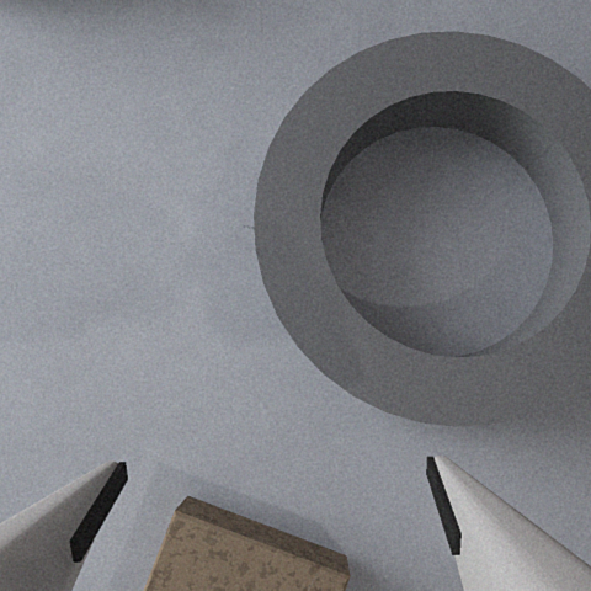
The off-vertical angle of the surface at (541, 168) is 0°.
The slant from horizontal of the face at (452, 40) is 0°.
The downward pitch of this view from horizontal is 83°.
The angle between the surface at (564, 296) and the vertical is 1°.
